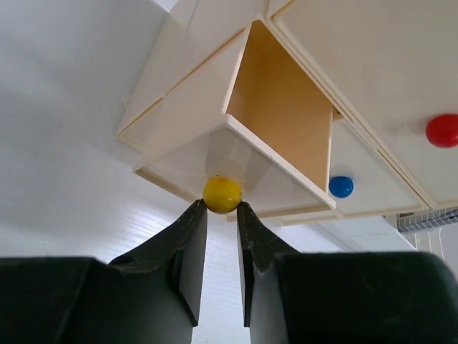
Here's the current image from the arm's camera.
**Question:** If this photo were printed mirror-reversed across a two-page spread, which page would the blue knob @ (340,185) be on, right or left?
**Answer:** left

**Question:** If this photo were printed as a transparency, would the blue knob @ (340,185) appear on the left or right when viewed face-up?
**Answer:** right

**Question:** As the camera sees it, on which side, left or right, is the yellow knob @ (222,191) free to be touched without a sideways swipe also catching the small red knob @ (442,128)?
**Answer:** left

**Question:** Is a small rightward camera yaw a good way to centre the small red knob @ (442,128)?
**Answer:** yes

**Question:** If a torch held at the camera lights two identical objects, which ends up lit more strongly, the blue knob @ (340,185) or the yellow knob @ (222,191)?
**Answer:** the yellow knob

